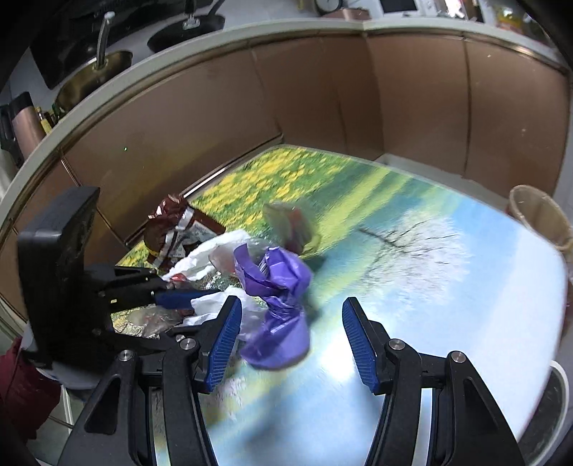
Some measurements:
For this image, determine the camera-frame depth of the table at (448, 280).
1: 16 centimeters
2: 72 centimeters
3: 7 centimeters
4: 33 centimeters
1: 16 centimeters

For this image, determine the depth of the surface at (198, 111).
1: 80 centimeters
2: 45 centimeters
2: 45 centimeters

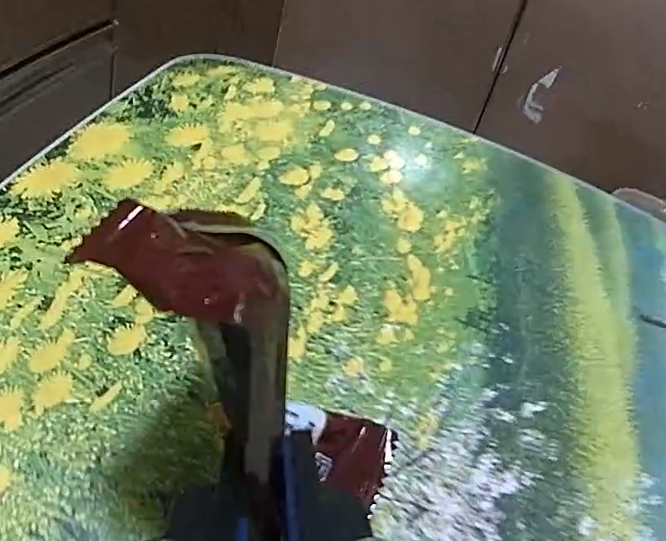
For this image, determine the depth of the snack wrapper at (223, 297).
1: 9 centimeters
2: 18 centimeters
1: 9 centimeters

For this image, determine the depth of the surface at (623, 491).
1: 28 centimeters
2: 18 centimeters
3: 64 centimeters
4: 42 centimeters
2: 18 centimeters

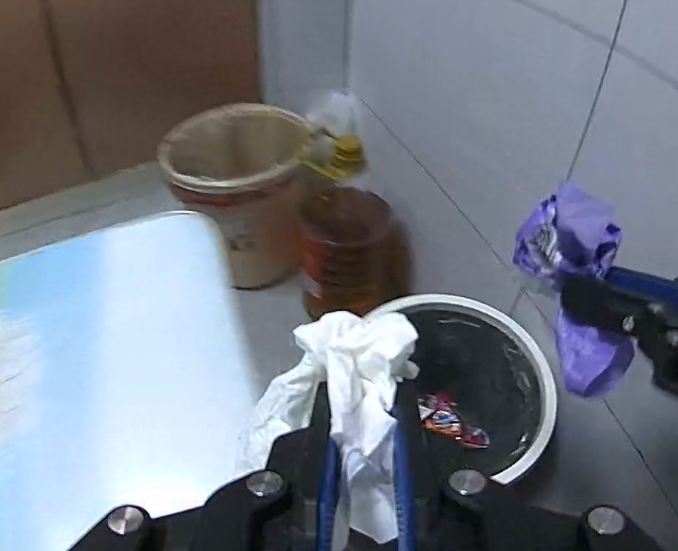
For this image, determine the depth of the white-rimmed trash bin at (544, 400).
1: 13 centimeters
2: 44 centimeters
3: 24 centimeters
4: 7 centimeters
2: 44 centimeters

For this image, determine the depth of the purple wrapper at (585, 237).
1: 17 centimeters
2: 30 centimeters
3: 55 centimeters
1: 17 centimeters

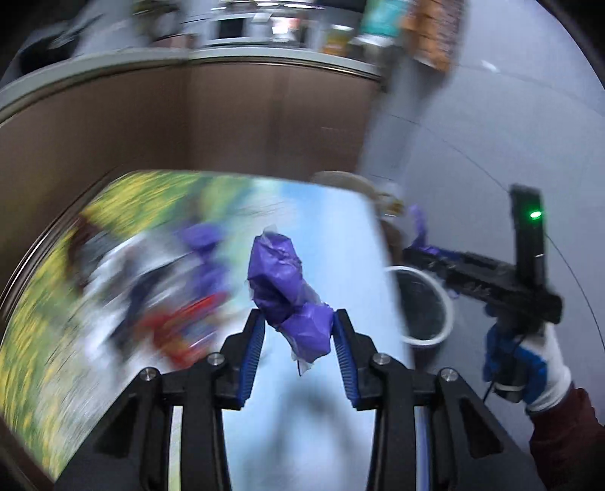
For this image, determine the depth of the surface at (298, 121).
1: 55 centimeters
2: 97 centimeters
2: 97 centimeters

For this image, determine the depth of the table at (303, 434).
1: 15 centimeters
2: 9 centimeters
1: 15 centimeters

